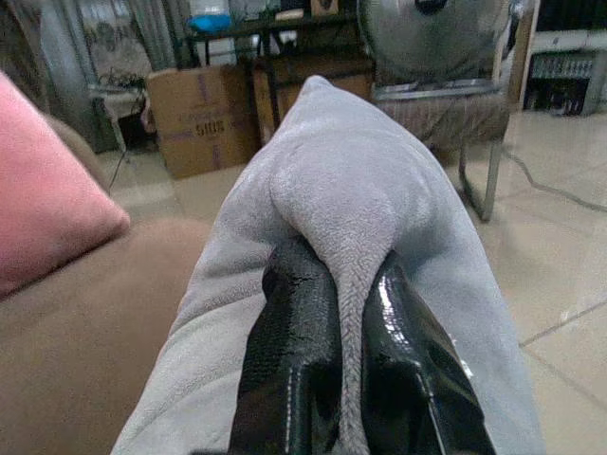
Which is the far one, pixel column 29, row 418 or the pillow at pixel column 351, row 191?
pixel column 29, row 418
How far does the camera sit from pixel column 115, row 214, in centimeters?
~62.2 centimeters
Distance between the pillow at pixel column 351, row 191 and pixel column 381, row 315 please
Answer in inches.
~1.0 inches
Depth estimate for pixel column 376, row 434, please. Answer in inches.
~2.4 inches
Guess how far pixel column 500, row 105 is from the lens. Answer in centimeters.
~113.4 centimeters
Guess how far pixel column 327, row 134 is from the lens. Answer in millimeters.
~114 millimeters
